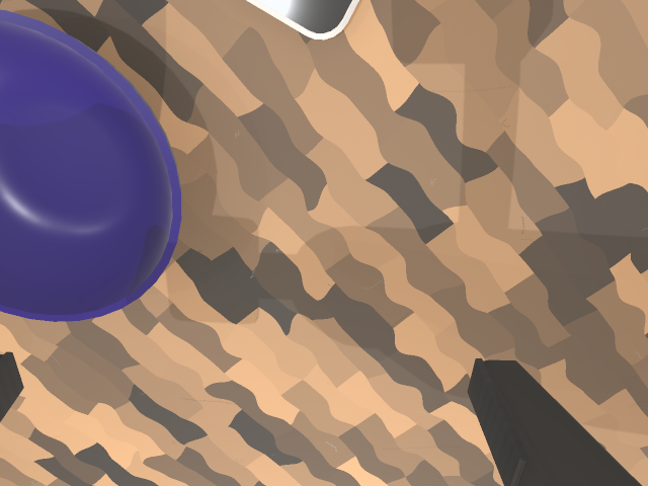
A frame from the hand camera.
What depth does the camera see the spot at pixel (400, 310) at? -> 8.5 inches
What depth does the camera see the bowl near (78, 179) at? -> 7.5 inches
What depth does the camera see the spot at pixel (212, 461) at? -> 10.2 inches
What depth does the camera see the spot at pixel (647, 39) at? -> 6.5 inches
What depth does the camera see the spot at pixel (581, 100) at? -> 6.9 inches
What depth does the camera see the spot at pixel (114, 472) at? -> 10.5 inches
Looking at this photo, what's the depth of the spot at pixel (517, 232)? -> 7.8 inches
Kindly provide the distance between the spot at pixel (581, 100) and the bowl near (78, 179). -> 7.4 inches
